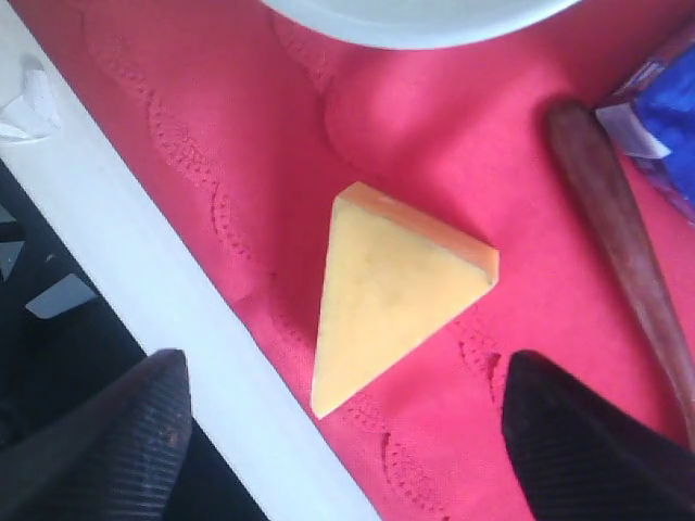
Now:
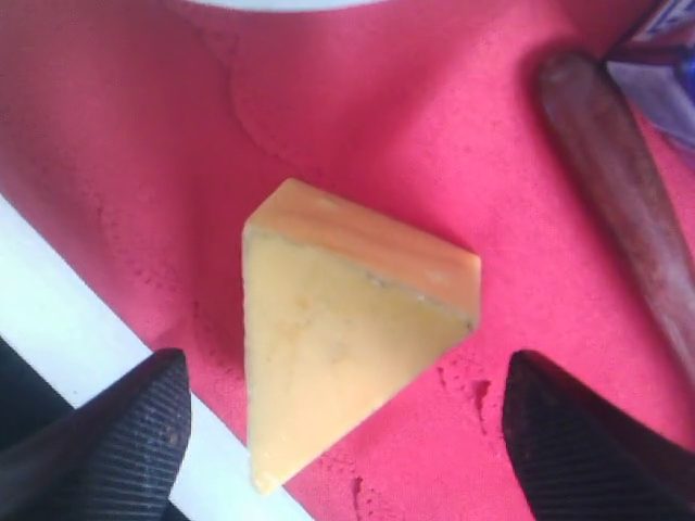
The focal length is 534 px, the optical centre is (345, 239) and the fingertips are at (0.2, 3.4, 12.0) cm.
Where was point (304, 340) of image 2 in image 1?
[368, 288]
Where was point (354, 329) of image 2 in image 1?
[405, 282]
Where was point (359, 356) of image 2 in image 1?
[408, 302]
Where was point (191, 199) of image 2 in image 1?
[283, 191]
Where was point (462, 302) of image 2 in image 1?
[484, 267]
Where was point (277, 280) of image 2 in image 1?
[354, 240]
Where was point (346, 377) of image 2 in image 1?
[396, 318]
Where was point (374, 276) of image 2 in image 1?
[423, 241]
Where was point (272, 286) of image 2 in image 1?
[349, 244]
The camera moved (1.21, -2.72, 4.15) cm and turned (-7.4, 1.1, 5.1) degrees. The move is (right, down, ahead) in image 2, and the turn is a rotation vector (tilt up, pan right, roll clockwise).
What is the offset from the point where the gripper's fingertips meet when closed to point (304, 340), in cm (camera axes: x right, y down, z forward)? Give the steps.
In image 1: (368, 288)
Lens distortion: small
Corrected for the turn = (368, 288) rotated by (7.4, -1.1, -5.1) degrees = (359, 217)
Shift in y = 217 − 340 = -123 px
Pixels from centre = 217 − 239 = -22 px
Depth = (focal length × move down − pixels from centre × move ahead) / shift = (534 × (-2.72) − (-22) × 4.15) / (-123) = (-1452.48 − (-91.3)) / (-123) = -1361.18 / (-123) = 11.1 cm
Right of the camera = (x − centre x) × depth / focal length = (304 − 345) × 11.1 / 534 = -0.9 cm
Down from the camera = (y − centre y) × depth / focal length = (340 − 239) × 11.1 / 534 = 2.1 cm
Offset = (right, down, depth) − fingertips = (-0.9, 2.1, 11.1) − (0.2, 3.4, 12.0) = (-1.1, -1.3, -0.9) cm
Between the fingers? maybe
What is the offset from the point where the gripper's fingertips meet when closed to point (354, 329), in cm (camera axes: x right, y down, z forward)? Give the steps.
In image 1: (405, 282)
Lens distortion: small
Corrected for the turn = (405, 282) rotated by (7.4, -1.1, -5.1) degrees = (395, 208)
Shift in y = 208 − 329 = -121 px
Pixels from centre = 208 − 239 = -31 px
Depth = (focal length × move down − pixels from centre × move ahead) / shift = (534 × (-2.72) − (-31) × 4.15) / (-121) = (-1452.48 − (-128.65)) / (-121) = -1323.83 / (-121) = 10.9 cm
Right of the camera = (x − centre x) × depth / focal length = (354 − 345) × 10.9 / 534 = 0.2 cm
Down from the camera = (y − centre y) × depth / focal length = (329 − 239) × 10.9 / 534 = 1.8 cm
Offset = (right, down, depth) − fingertips = (0.2, 1.8, 10.9) − (0.2, 3.4, 12.0) = (0.0, -1.6, -1.1) cm
Between the fingers? no
